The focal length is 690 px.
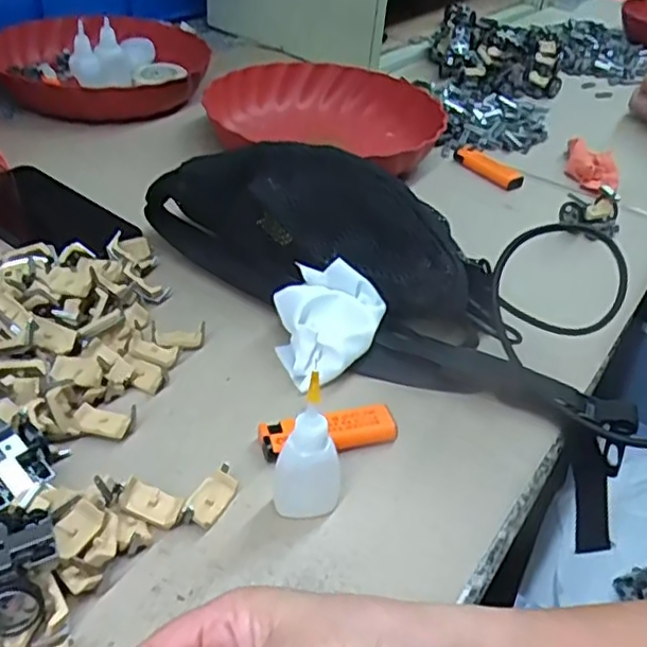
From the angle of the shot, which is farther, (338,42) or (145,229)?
(338,42)

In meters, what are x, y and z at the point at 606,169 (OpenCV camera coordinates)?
(0.297, -0.162, 0.721)

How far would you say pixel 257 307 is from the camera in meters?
0.505

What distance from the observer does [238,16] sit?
1.044 m

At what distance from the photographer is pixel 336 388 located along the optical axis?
1.463 ft

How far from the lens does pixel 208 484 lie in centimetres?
37.0

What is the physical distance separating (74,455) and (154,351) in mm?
88

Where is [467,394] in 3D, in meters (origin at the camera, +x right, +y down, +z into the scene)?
(0.094, 0.046, 0.451)

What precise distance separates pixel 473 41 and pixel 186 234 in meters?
0.654

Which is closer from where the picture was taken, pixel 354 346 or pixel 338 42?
pixel 354 346

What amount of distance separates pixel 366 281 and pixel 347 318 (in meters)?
0.032

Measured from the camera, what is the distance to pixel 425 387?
1.491 feet

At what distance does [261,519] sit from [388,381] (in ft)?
0.448

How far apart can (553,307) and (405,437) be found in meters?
0.268

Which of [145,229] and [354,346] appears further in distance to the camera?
[145,229]

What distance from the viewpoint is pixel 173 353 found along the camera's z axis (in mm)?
455

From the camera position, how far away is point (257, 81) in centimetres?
79.4

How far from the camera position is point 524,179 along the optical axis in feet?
2.322

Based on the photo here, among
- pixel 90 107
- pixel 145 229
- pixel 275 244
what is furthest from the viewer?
pixel 90 107

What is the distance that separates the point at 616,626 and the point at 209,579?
189mm

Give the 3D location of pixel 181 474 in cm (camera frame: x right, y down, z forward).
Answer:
(-8.1, 8.7, 39.2)

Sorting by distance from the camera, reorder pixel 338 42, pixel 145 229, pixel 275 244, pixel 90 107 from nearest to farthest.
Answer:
pixel 275 244 → pixel 145 229 → pixel 90 107 → pixel 338 42

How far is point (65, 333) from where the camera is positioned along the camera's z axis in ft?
1.471
